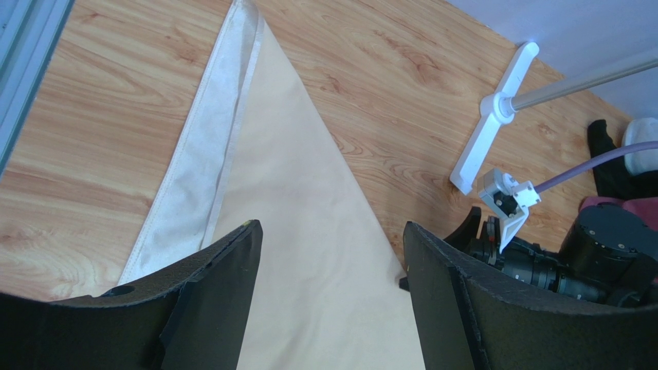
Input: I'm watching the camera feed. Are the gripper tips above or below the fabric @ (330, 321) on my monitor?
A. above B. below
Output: A
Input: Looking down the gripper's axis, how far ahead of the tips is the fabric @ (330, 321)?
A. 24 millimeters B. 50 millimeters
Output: B
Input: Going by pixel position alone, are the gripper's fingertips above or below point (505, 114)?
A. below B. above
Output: A
